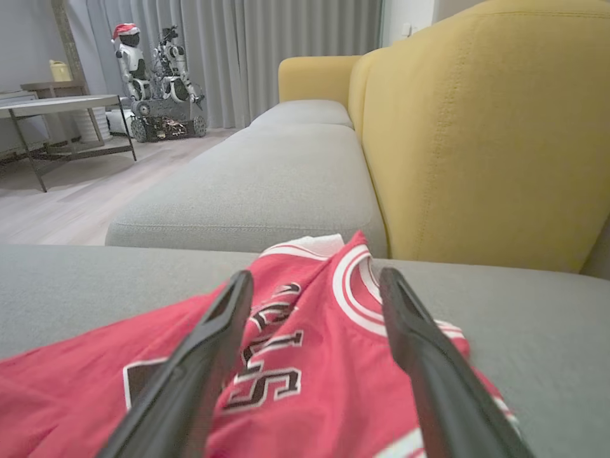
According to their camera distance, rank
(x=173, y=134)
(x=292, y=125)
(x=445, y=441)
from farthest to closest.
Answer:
(x=173, y=134) → (x=292, y=125) → (x=445, y=441)

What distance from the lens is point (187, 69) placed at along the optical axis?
10.384ft

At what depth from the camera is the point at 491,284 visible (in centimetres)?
34.9

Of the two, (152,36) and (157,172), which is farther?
(152,36)

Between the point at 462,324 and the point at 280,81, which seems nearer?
the point at 462,324

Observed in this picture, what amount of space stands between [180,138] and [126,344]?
3294 millimetres

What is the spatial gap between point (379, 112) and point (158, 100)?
2.89m

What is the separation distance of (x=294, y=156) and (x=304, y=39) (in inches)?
117.16

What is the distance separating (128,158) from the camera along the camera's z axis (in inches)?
100.09

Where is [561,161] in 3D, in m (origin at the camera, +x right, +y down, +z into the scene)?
(0.349, -0.093, 0.418)

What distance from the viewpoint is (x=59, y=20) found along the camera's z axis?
111.55 inches

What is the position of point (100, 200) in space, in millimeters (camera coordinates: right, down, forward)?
(-1091, -149, 1691)

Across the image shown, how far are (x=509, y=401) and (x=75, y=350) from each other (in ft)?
1.09

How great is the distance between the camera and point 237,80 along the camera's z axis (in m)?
3.52

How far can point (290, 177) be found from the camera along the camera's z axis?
0.73 meters

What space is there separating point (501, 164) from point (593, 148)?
0.390 feet

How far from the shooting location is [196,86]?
10.835 ft

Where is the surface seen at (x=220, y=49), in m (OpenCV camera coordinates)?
(-0.882, -1.864, 3.405)

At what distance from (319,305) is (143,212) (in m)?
0.48

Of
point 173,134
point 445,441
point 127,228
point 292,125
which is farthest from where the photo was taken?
point 173,134

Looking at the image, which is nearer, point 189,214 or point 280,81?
point 189,214

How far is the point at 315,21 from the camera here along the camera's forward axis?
3241 mm

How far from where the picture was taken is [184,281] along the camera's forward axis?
34.8 cm
